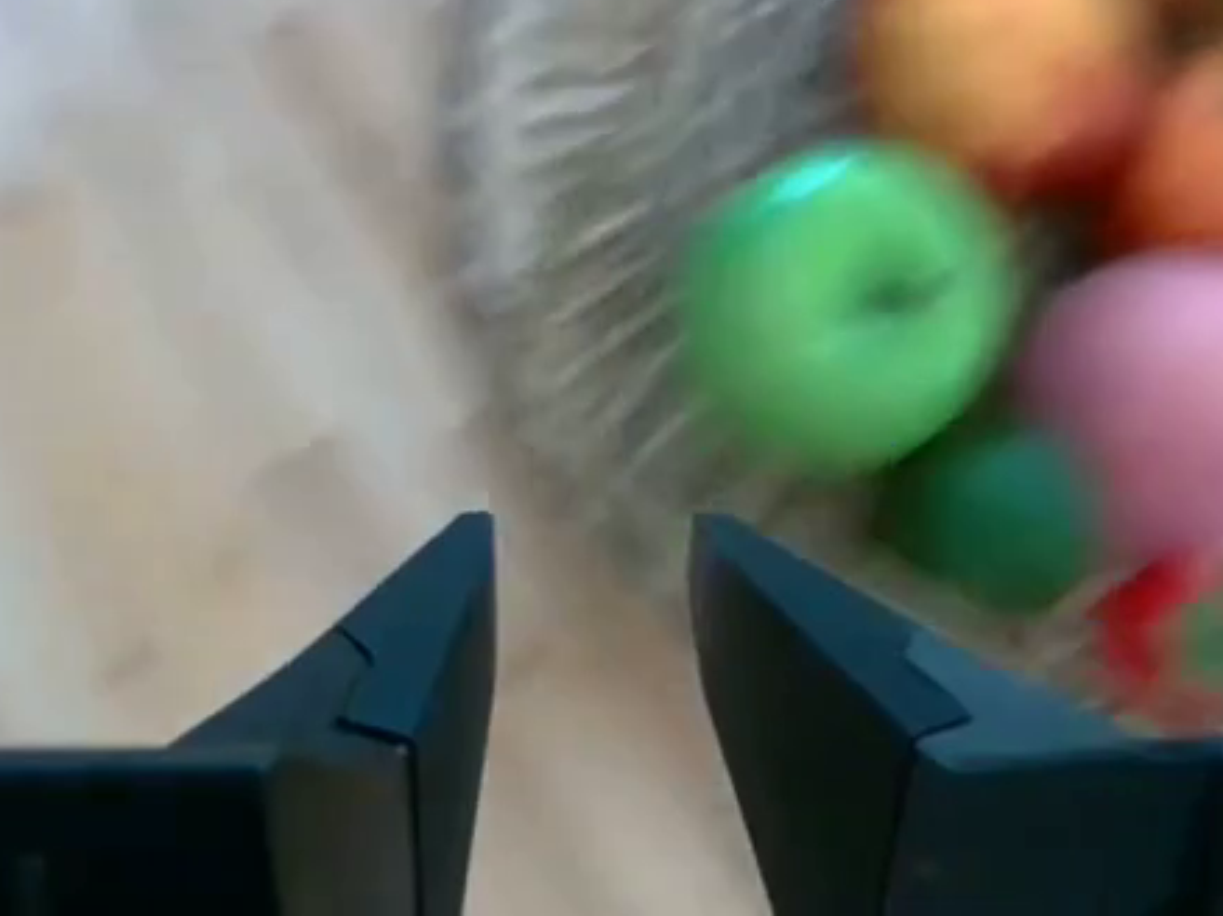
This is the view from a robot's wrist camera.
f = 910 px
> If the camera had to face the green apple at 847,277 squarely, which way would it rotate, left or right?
right
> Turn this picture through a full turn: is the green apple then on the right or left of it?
right
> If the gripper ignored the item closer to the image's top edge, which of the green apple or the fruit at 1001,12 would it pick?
the green apple
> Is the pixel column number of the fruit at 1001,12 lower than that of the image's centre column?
no
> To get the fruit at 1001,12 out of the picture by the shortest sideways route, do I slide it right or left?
right
